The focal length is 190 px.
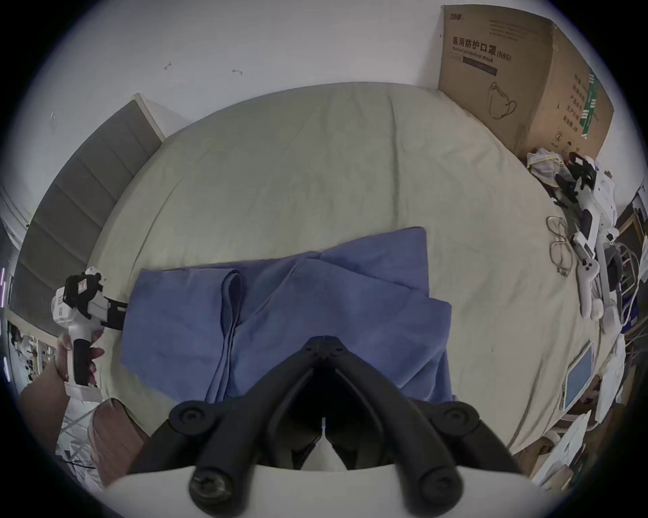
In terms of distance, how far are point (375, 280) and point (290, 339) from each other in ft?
0.362

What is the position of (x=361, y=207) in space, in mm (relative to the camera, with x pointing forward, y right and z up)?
(246, 51, 69)

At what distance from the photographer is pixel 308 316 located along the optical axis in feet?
0.652

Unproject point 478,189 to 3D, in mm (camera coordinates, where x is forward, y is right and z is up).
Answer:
(244, 264, 120)

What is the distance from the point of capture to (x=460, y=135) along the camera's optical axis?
32.5 centimetres

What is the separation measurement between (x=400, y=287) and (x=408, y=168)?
20.5 cm

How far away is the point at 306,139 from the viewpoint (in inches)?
13.76

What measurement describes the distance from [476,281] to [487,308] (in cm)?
3.6

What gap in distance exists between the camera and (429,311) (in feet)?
0.587

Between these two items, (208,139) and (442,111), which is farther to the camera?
(208,139)

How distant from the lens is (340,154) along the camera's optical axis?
307 mm

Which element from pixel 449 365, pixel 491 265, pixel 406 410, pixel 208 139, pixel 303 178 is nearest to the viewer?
pixel 406 410

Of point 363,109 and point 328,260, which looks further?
point 363,109

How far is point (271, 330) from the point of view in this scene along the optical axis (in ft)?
0.651

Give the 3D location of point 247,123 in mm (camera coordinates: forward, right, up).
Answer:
(461, -234, 418)

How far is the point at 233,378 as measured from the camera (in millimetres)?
179

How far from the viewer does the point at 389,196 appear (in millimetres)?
249

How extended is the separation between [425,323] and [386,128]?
15.58 inches

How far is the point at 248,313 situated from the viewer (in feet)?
0.685

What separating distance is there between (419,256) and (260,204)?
23.1cm

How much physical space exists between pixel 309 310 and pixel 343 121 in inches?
16.47

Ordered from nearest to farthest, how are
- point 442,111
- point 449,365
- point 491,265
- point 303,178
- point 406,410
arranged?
point 406,410 < point 449,365 < point 491,265 < point 303,178 < point 442,111
